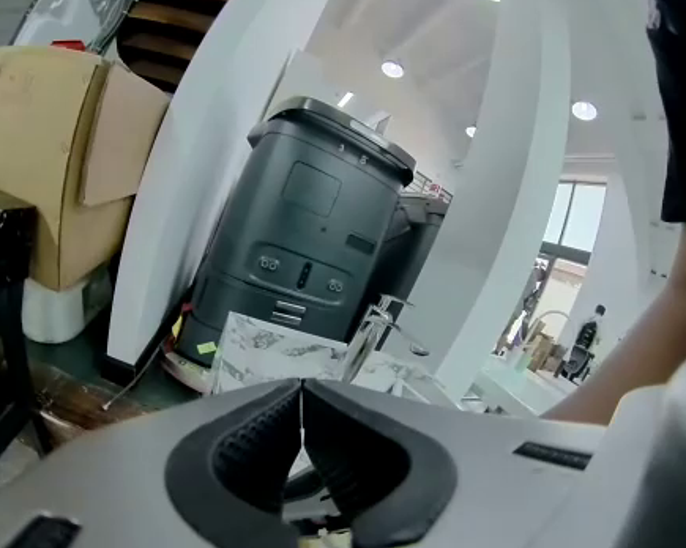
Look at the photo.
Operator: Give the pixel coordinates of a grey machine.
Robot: (316, 236)
